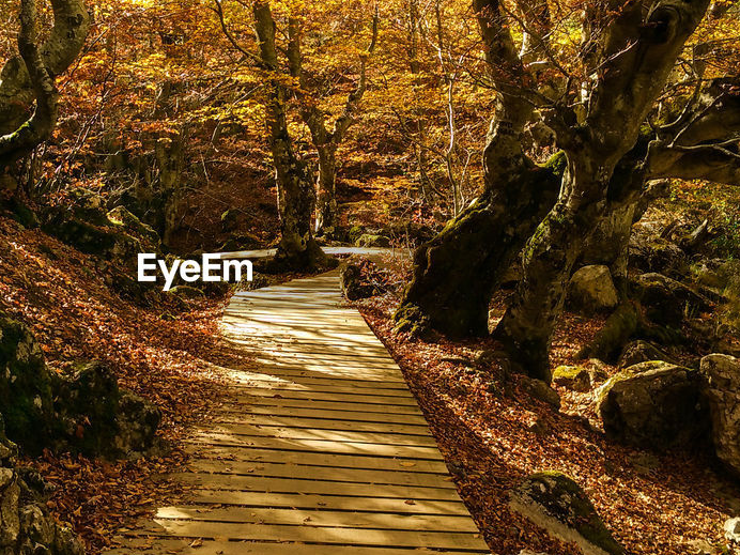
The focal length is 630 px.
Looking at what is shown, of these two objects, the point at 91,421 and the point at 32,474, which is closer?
the point at 32,474

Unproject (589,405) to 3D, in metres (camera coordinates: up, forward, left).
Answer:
(-1.75, 8.92, -2.97)

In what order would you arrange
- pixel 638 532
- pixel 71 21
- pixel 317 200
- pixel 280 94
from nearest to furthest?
pixel 638 532 → pixel 71 21 → pixel 280 94 → pixel 317 200

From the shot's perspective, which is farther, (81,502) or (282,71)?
(282,71)

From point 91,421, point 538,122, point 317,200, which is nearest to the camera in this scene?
point 91,421

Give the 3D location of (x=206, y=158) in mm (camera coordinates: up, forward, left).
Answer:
(4419, 22737, 6109)

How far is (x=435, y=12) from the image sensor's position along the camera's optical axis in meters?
10.5

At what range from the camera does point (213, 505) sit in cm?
433

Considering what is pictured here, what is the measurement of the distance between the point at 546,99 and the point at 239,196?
1844 cm

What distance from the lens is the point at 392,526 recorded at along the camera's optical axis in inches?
171

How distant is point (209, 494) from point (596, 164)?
5.66m

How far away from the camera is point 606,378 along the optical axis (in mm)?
10155

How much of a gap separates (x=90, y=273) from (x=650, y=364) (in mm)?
7863

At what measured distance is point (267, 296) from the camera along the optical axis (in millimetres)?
12140

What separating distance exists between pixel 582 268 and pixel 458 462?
8.52m

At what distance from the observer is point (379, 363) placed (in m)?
8.15

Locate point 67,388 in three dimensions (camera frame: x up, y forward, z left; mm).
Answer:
(-853, 4637, 2329)

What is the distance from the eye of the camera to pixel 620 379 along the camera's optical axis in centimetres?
836

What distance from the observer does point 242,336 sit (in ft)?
29.2

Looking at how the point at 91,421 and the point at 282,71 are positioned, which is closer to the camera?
the point at 91,421

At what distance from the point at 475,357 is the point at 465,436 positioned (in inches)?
76.1

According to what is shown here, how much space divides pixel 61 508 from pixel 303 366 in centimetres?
412

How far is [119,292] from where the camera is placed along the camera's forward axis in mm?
8873
